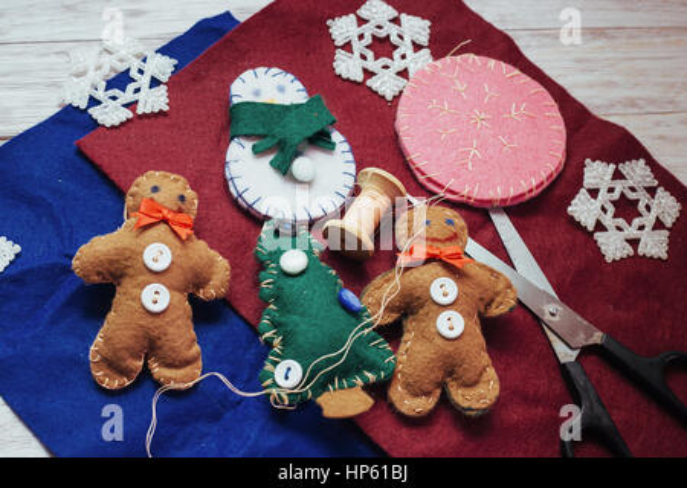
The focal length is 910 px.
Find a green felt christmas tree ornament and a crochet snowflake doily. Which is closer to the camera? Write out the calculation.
Green felt christmas tree ornament: at (315, 330), depth ≈ 44.2 cm
Crochet snowflake doily: at (115, 98), depth ≈ 51.5 cm
Compare the depths: 44.2 < 51.5
Closer: green felt christmas tree ornament
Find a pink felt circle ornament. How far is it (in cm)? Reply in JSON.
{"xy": [480, 131], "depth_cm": 51.6}
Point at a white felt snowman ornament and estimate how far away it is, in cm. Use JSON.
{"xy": [306, 171], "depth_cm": 48.0}
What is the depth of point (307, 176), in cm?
48.1
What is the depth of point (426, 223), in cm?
46.2
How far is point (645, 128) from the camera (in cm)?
56.0
